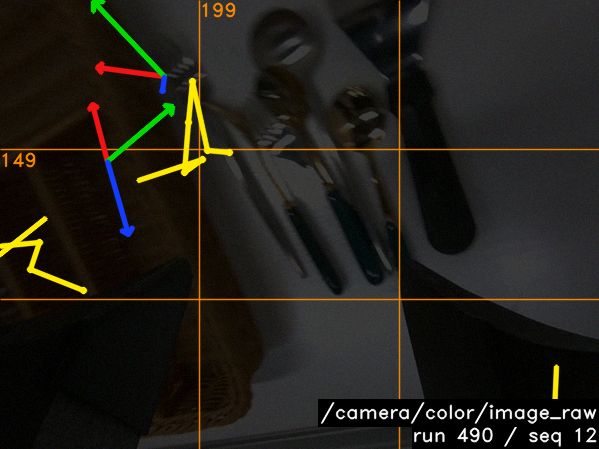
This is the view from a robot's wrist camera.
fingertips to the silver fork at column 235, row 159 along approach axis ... 0.155 m
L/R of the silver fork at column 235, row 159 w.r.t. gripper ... left
